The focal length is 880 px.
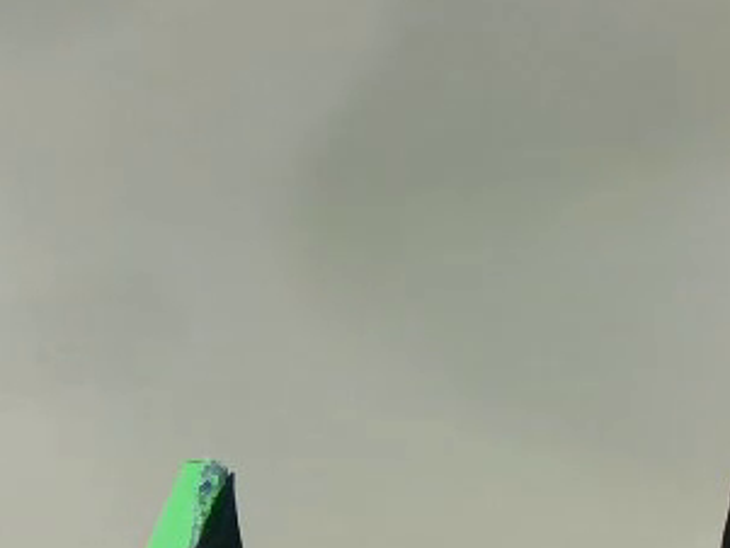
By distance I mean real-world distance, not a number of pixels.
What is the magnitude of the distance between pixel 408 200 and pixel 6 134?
167mm

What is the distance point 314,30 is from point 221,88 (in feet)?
0.15

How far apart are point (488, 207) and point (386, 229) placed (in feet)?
0.13

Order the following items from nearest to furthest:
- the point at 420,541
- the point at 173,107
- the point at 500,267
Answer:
1. the point at 420,541
2. the point at 500,267
3. the point at 173,107

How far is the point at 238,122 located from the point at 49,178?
3.10 inches

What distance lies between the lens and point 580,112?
0.34 meters

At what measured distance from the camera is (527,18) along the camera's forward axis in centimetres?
34.7

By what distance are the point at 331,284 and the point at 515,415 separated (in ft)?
0.26

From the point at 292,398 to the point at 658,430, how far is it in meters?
0.13

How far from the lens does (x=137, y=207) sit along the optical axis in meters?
0.33

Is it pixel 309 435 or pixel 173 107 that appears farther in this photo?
pixel 173 107

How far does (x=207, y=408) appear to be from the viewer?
1.005ft

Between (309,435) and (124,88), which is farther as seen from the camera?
(124,88)

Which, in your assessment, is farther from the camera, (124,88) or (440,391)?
(124,88)

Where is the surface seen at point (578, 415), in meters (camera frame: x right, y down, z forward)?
(0.075, 0.051, 0.302)

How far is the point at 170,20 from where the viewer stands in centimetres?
35.1

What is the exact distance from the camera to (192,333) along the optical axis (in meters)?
0.31

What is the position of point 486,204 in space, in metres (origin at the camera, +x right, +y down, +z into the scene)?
(0.045, -0.026, 0.325)

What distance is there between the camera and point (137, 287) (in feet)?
1.05

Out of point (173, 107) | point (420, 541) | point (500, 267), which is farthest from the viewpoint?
point (173, 107)

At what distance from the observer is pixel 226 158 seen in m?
0.33

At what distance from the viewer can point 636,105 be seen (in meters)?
0.34

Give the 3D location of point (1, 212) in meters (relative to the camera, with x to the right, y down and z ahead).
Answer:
(-0.145, -0.023, 0.330)
